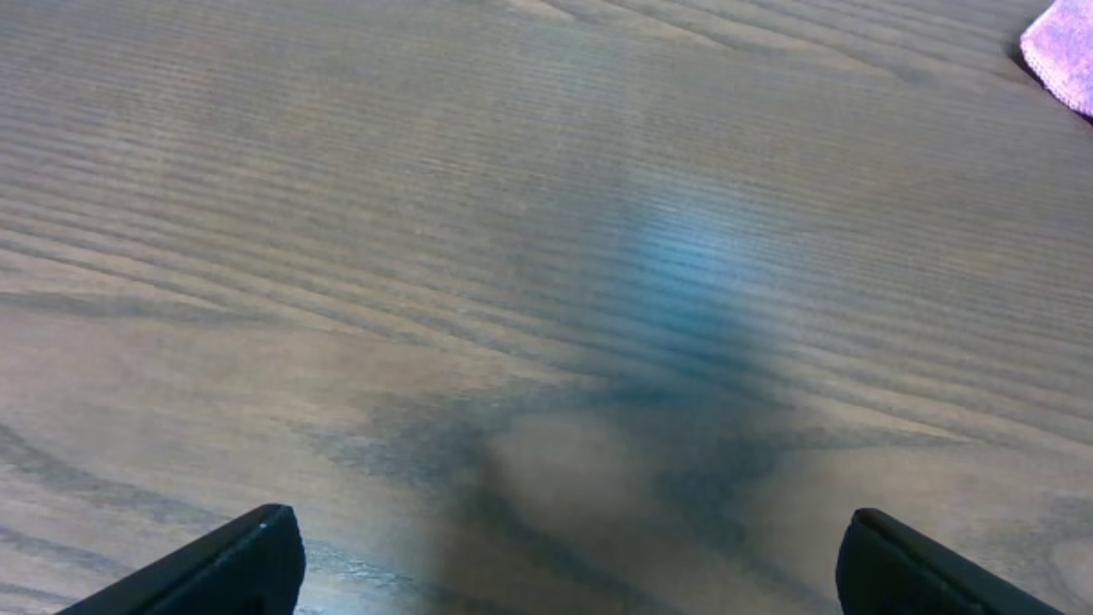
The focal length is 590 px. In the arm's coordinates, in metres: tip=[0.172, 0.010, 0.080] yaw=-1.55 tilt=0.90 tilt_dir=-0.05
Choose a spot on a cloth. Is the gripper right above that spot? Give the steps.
Cloth: pixel (1081, 39)
Spot straight below the gripper: (534, 570)
Offset right in the picture ≈ 0.270 m
Offset up in the picture ≈ 0.250 m
Picture right, in the arm's axes = (cos(yaw), sin(yaw)) = (cos(-1.55), sin(-1.55)) = (0.021, -1.000)
Picture up, in the arm's axes = (-sin(yaw), cos(yaw)) = (1.000, 0.021)
Move = offset right · picture right + offset up · picture up = 0.270 · (0.021, -1.000) + 0.250 · (1.000, 0.021) = (0.256, -0.265) m
New position = tip + move = (0.172, 0.010) + (0.256, -0.265) = (0.428, -0.255) m
Length of the move = √(0.256² + (-0.265)²) = 0.368 m
Lined up (within 0.02 m)? 0.368 ≥ 0.02, so no
